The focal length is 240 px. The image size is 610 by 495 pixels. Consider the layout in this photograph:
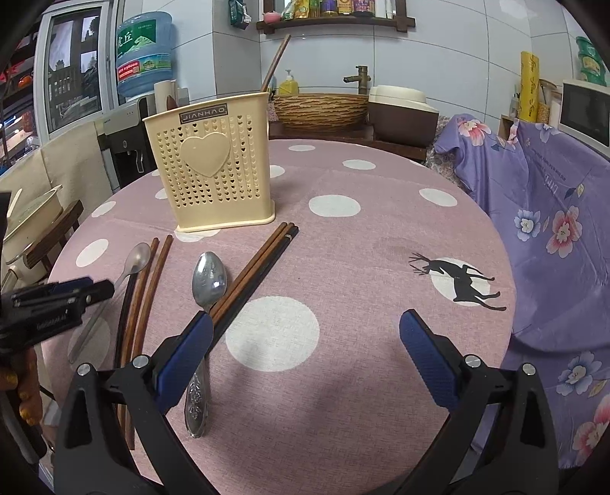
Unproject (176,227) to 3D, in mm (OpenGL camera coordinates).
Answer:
(-178, 25, -288)

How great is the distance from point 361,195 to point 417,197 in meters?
0.095

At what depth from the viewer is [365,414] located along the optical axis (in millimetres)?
113

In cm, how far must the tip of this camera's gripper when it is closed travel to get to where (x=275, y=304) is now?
6.4

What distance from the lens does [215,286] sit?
184mm

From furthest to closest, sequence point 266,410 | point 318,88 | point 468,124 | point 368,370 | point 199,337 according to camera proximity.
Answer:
1. point 318,88
2. point 468,124
3. point 368,370
4. point 266,410
5. point 199,337

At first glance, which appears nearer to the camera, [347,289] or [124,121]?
[347,289]

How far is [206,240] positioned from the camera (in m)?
0.260

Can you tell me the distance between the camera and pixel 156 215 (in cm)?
32.0

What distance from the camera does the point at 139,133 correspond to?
634 millimetres

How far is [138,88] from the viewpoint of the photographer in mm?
590

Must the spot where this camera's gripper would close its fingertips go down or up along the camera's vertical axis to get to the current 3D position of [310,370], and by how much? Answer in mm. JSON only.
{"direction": "down", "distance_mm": 47}

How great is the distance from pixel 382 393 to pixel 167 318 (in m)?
0.179

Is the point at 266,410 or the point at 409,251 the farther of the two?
the point at 409,251

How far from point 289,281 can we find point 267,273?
0.93 inches

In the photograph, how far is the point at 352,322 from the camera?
17.0cm

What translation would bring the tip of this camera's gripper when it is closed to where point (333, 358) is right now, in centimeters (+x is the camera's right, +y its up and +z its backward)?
(1.8, -4.1, -1.7)

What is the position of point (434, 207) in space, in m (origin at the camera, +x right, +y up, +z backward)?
(0.195, 0.058, -0.316)

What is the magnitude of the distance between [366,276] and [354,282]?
1.4 centimetres

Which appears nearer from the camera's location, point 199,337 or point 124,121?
point 199,337

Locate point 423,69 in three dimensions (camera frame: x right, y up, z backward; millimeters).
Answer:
(555, 835, -766)

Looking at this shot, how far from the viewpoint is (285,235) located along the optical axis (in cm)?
25.3

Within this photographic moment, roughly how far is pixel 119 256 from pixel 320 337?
10.84 inches

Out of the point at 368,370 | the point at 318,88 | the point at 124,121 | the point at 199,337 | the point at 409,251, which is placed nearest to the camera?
the point at 199,337

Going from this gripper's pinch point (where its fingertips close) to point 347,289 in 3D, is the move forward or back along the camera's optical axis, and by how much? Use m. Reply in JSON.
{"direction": "forward", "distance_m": 0.068}

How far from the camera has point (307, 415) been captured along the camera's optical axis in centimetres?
11.5

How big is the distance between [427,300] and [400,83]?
1.118 meters
